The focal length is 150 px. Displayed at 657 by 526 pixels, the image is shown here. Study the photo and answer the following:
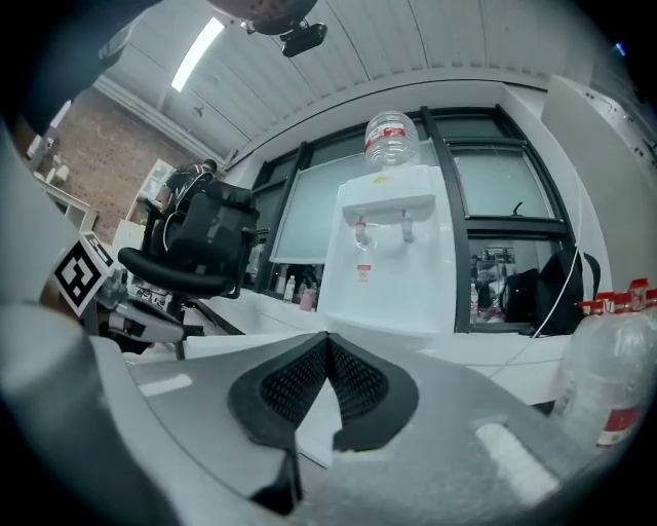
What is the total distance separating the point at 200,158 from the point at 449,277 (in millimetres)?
3819

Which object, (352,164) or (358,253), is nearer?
(358,253)

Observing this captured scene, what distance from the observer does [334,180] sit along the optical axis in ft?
4.903

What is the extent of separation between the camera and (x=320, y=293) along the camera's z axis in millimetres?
380

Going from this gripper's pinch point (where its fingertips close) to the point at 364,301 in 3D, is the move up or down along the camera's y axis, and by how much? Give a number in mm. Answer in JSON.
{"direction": "down", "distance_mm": 45}

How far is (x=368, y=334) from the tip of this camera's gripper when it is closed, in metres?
0.206

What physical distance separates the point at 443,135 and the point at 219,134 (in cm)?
339.6

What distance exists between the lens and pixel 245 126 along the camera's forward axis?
1.933 meters

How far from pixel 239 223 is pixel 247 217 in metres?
0.082

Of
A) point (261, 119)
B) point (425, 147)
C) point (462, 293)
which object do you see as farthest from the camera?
point (261, 119)

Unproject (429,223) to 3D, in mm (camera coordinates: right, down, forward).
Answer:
(225, -79, 310)

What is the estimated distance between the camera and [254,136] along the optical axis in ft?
6.951

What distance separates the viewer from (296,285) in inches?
55.09

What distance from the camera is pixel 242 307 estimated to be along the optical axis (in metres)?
1.083

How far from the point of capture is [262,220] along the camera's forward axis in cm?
192.8

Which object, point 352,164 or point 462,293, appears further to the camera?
point 352,164

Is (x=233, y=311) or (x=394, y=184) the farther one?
(x=233, y=311)

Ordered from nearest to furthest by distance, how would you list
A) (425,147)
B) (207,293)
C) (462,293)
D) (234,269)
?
(207,293), (462,293), (234,269), (425,147)

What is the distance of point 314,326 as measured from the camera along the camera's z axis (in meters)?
0.358

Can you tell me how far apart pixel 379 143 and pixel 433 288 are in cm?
51.9

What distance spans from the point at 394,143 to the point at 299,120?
198.9 cm

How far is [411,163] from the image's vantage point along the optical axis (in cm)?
42.0

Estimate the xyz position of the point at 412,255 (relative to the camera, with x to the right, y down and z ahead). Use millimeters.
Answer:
(181, -7, 317)

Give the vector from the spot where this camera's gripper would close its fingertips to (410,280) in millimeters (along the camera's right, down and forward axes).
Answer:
(176, -6, 196)

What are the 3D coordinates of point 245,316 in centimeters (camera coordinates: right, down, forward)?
(-62.4, 43.6, 103.6)

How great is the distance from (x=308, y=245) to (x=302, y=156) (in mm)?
1379

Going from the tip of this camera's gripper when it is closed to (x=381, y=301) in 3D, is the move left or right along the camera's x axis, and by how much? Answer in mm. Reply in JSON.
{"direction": "right", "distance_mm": 119}
